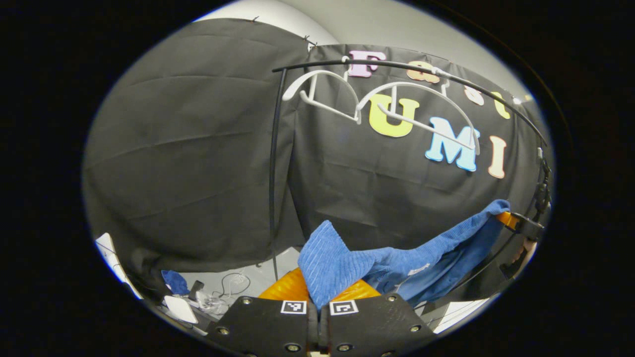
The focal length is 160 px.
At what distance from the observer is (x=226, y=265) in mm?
912

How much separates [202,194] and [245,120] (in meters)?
0.53

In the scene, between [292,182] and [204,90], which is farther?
[292,182]

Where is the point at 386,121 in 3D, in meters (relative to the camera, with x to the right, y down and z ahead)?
(0.419, -0.407, 0.842)

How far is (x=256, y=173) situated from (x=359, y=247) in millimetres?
898

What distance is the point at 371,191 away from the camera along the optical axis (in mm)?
919

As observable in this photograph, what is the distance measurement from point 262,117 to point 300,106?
1.093 feet

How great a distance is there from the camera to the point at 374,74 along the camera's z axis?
2.708ft

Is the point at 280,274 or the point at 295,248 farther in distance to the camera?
the point at 295,248

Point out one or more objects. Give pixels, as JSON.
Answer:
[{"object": "black rail", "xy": [397, 65]}, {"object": "blue cloth", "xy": [174, 281]}, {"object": "blue ribbed garment", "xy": [397, 258]}]

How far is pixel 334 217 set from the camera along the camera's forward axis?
1048mm

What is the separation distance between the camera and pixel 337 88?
0.94 metres

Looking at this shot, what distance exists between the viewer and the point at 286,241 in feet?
4.17

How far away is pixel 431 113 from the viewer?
0.70 metres

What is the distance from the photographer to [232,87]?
647mm

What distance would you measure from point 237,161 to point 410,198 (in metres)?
1.04

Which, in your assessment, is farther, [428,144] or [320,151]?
[320,151]

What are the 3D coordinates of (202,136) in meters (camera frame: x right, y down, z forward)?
(-0.581, -0.254, 0.615)
